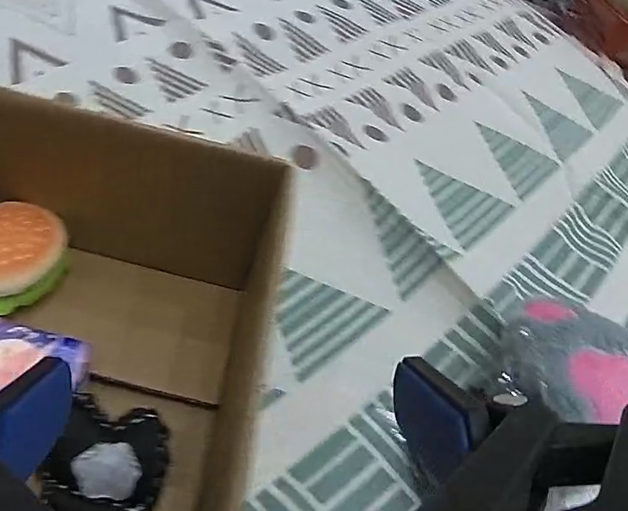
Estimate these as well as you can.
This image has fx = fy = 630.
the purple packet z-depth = 24 cm
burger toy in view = Y
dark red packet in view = N
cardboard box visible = Y
